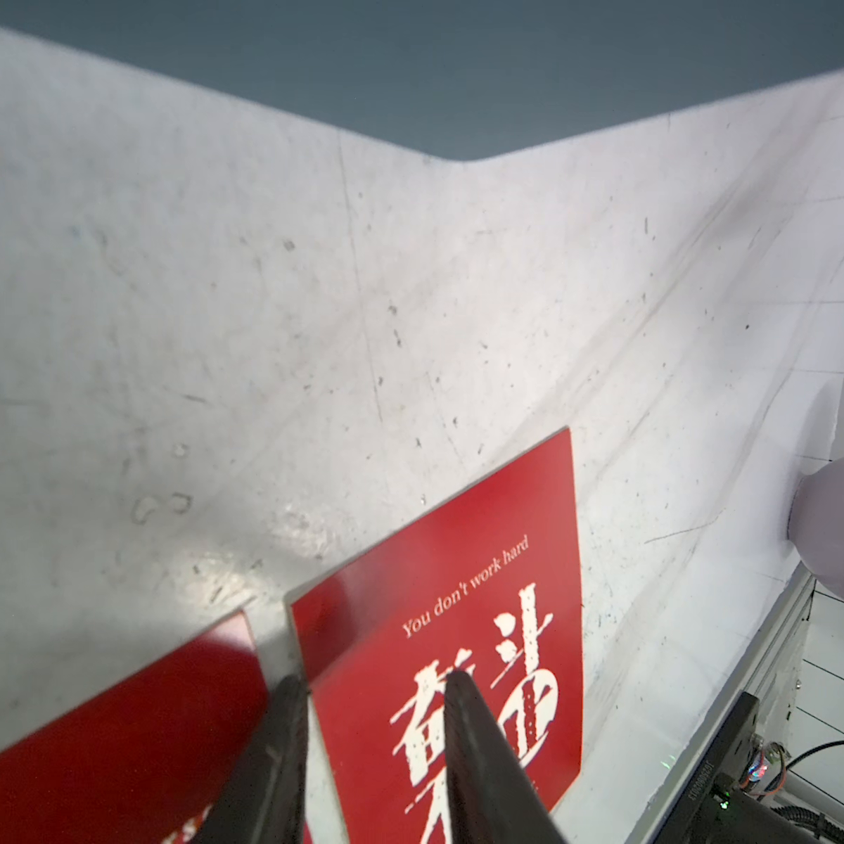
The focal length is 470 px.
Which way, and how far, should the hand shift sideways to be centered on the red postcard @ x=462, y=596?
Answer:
27 millimetres to the right.
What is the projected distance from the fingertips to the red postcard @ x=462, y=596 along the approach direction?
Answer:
Roughly 28 millimetres.
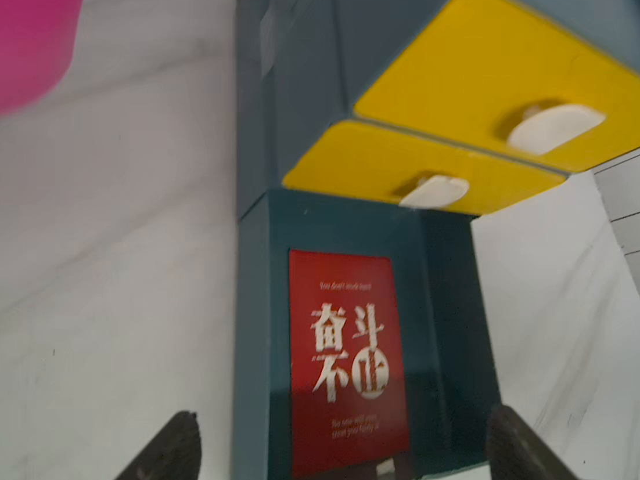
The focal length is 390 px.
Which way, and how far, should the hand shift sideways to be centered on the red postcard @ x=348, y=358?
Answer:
14 millimetres to the right.
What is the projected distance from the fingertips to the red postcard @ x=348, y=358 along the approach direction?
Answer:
Roughly 154 millimetres.
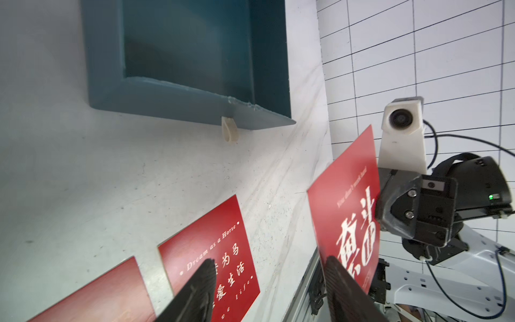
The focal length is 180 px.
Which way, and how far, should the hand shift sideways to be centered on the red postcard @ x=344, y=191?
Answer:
49 millimetres to the right.
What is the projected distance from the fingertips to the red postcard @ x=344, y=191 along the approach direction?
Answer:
Roughly 28 millimetres.
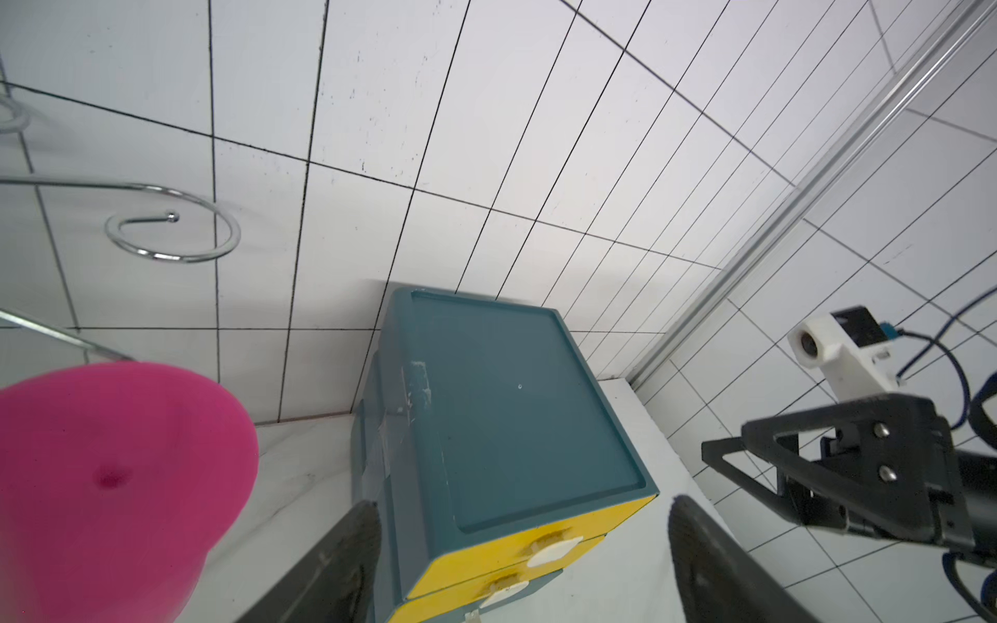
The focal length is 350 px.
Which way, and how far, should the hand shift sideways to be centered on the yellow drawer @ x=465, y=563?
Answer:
28 millimetres to the left.
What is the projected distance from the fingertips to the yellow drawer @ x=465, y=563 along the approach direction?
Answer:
Roughly 57 millimetres.
